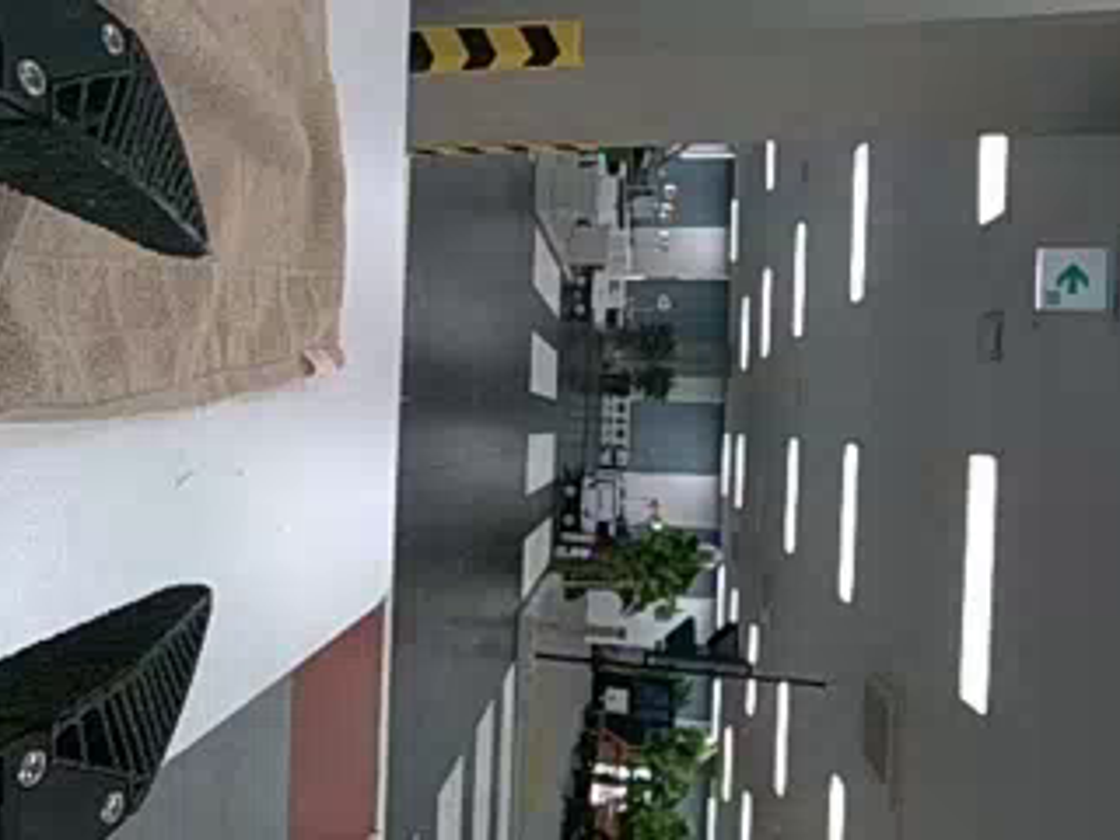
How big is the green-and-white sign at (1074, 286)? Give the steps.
Actual span ≈ 21.6 cm
Edge pixels: (1074, 250), (1074, 309)
Apparent span = 309 − 250 = 59 px
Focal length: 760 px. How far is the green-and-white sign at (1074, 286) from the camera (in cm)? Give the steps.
Distance from the camera = focal length × actual span / apparent span = 760 × 21.6 / 59 = 278.2 cm
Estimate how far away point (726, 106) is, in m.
2.50
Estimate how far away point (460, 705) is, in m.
4.60
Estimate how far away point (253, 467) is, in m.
0.46
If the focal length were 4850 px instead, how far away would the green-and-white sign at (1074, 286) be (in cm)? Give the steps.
Distance from the camera = focal length × actual span / apparent span = 4850 × 21.6 / 59 = 1775.6 cm
